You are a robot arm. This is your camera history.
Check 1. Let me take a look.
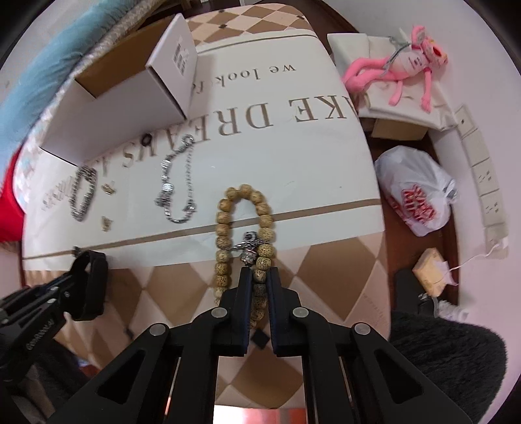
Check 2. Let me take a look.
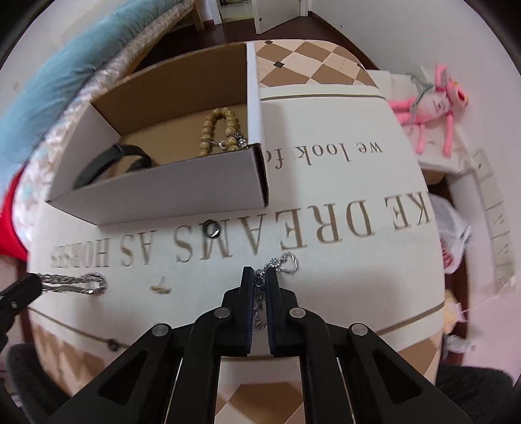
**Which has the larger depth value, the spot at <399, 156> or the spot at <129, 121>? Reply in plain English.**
Of the spot at <399, 156> and the spot at <129, 121>, the more remote from the camera is the spot at <129, 121>.

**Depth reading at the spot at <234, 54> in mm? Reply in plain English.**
The camera depth at the spot at <234, 54> is 122 mm.

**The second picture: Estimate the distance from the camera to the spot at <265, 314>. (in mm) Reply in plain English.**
Seen from the camera, the spot at <265, 314> lies at a depth of 125 mm.

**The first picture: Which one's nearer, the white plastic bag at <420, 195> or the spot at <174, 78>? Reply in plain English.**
Between the spot at <174, 78> and the white plastic bag at <420, 195>, the nearer to the camera turns out to be the spot at <174, 78>.

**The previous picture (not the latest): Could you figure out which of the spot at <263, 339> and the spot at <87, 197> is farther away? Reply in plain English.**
Of the spot at <263, 339> and the spot at <87, 197>, the more distant from the viewpoint is the spot at <87, 197>.

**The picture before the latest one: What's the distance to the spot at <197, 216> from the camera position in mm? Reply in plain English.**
In camera coordinates, the spot at <197, 216> has a depth of 143 mm.

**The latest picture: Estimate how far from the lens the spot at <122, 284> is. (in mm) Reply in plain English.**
The camera is separated from the spot at <122, 284> by 139 mm.

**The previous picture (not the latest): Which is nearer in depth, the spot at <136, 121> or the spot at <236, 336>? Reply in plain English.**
In the comparison between the spot at <136, 121> and the spot at <236, 336>, the closer to the camera is the spot at <236, 336>.

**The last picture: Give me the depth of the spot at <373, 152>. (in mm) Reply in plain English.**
Looking through the camera, the spot at <373, 152> is about 150 mm away.

